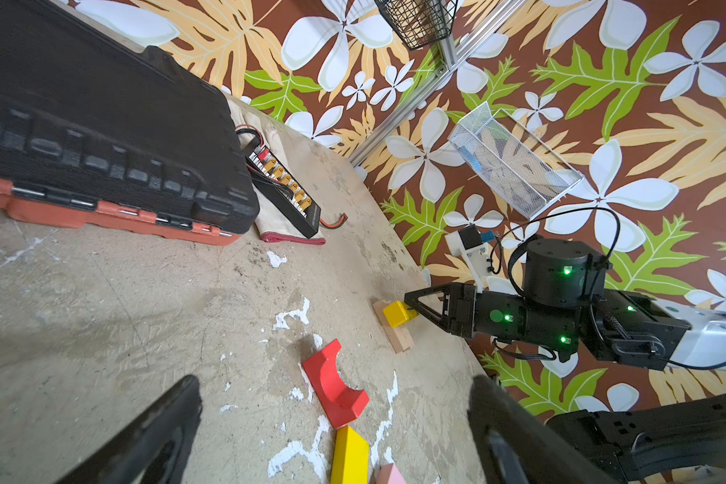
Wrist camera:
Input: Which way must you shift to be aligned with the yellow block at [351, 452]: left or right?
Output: right
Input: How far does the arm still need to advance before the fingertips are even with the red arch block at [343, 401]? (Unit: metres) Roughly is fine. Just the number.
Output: 0.10
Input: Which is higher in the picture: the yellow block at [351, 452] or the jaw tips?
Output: the jaw tips
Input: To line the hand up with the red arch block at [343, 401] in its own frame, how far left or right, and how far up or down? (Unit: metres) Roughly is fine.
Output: right: 0.01, down: 0.15
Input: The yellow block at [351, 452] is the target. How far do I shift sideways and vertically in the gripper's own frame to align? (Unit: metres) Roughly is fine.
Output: right: 0.02, down: 0.17
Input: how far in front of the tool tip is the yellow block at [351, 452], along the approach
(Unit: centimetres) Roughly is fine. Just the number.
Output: 7
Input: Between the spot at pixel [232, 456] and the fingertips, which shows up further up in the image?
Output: the fingertips
